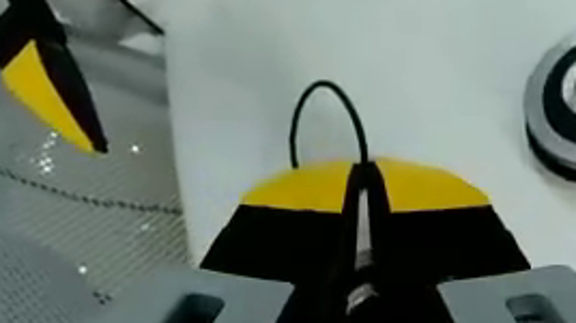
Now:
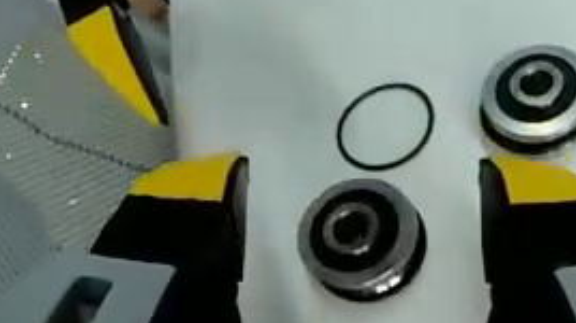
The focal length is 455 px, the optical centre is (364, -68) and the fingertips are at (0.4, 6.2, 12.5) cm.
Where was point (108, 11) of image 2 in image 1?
[33, 47]
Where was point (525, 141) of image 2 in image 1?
out of view
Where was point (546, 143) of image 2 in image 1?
out of view
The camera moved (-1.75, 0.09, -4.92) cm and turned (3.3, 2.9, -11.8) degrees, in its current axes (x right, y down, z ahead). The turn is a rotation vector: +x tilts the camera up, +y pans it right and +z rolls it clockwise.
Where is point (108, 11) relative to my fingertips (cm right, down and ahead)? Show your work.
Same point in image 1: (33, 47)
Lens distortion: too large to triangulate
Estimated depth ≈ 14.6 cm
Right of the camera ≈ -9.4 cm
Down from the camera ≈ 2.9 cm
Offset = (right, down, depth) - fingertips = (-9.4, 2.9, 14.6) - (0.4, 6.2, 12.5) = (-9.8, -3.3, 2.1) cm
Is that point where the fingertips would close? no
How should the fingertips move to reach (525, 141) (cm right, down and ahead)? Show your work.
Same point in image 1: out of view, so can't triangulate
Estimated depth ≈ 13.7 cm
Right of the camera ≈ 5.5 cm
Down from the camera ≈ 7.1 cm
Offset = (right, down, depth) - fingertips = (5.5, 7.1, 13.7) - (0.4, 6.2, 12.5) = (5.1, 0.9, 1.2) cm
Is that point where the fingertips would close? no
